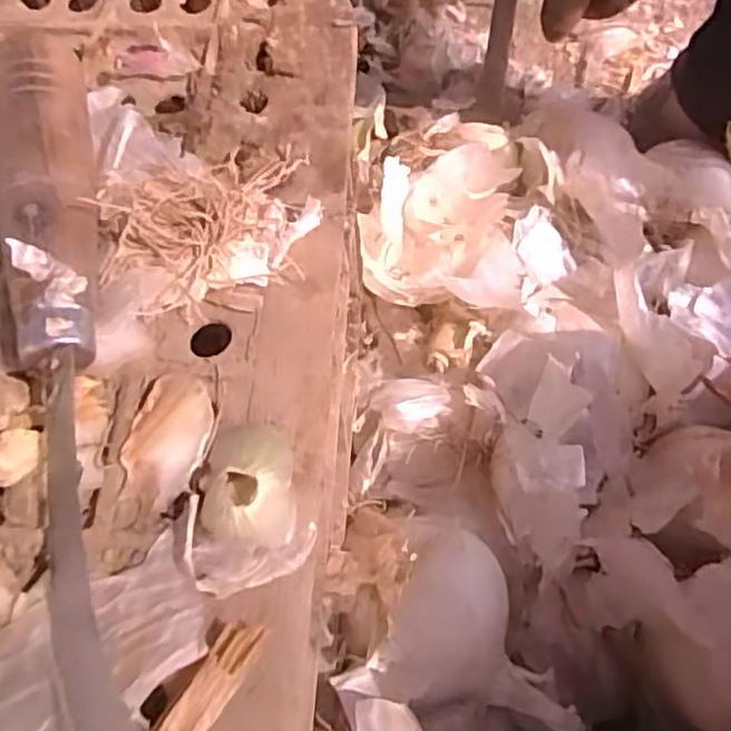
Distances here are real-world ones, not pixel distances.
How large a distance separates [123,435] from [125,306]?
32mm

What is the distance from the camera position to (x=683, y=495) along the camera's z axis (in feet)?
1.102

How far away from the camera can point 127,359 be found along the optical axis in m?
0.176

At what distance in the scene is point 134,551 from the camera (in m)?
0.156

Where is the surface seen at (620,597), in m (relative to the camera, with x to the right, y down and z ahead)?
(0.105, 0.096, 0.299)

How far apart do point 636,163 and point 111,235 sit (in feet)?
1.254

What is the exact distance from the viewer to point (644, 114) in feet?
1.804

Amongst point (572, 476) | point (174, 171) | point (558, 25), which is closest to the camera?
point (174, 171)

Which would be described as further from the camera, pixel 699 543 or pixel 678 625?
pixel 699 543

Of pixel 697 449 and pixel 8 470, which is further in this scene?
pixel 697 449

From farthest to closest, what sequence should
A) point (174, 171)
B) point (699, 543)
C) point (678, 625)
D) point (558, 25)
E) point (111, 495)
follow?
point (558, 25) → point (699, 543) → point (678, 625) → point (174, 171) → point (111, 495)

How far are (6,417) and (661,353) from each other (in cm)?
30.5

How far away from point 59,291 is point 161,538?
0.060 m

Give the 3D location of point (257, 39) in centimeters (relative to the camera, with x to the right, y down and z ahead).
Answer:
(-3.5, -10.6, 23.5)

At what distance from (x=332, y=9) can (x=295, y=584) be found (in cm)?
18.6

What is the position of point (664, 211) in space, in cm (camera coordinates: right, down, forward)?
(19.2, -9.9, 46.4)

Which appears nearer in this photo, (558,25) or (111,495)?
(111,495)

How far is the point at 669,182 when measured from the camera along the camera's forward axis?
0.463 metres

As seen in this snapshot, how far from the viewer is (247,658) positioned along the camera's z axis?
14.0cm

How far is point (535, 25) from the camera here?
0.641 meters

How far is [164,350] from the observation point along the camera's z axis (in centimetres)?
18.2

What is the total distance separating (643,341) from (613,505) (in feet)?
0.283

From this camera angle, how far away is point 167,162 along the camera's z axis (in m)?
0.195
